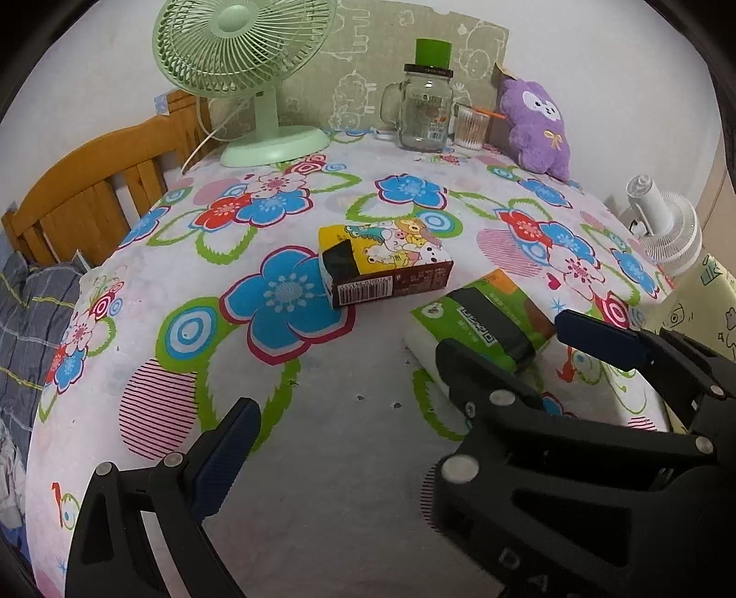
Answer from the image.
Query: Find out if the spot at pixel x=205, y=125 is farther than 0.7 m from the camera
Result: No
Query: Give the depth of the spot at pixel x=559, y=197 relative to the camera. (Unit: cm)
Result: 31.9
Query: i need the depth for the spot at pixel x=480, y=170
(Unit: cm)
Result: 33.5
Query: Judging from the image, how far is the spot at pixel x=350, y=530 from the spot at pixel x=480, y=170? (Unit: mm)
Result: 414
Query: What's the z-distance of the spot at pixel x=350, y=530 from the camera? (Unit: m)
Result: 0.090
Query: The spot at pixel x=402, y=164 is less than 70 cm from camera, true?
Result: Yes
